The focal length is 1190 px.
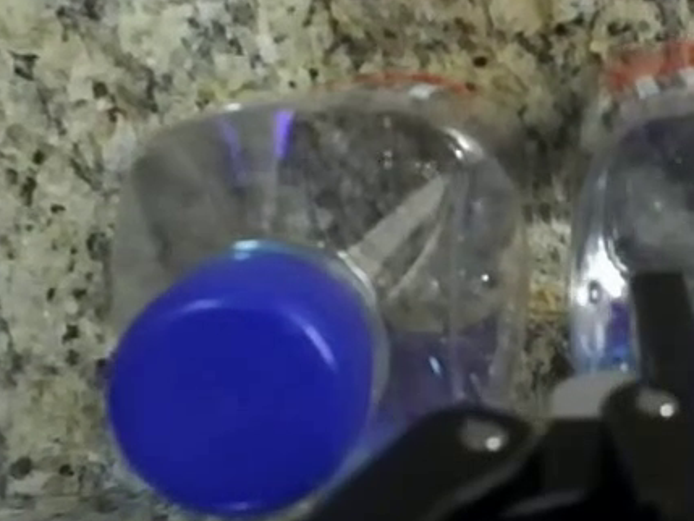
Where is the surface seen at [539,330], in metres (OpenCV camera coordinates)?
(0.052, 0.019, 0.321)

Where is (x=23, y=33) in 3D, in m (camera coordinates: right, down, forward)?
(-0.081, -0.059, 0.327)

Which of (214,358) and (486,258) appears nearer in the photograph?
(214,358)

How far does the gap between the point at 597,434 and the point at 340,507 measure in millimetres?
32

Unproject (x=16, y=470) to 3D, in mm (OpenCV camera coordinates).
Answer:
(-88, 57, 352)

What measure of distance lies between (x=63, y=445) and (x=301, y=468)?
0.213 metres

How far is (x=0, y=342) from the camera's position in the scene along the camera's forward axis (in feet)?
1.134

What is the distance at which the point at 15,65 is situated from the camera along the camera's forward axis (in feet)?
1.080

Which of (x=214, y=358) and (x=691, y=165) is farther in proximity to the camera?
(x=691, y=165)

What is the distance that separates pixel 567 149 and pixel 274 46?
0.264 ft

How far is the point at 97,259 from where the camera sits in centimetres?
33.7

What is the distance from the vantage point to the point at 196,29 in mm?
320

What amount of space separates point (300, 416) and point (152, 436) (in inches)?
0.71

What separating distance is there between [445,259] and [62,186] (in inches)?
6.68

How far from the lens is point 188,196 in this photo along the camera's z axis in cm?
19.5

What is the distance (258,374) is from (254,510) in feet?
0.059

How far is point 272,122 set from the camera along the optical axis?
0.195 m

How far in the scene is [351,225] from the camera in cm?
18.5

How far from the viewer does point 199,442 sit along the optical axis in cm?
15.0

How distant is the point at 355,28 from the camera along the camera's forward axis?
313 mm
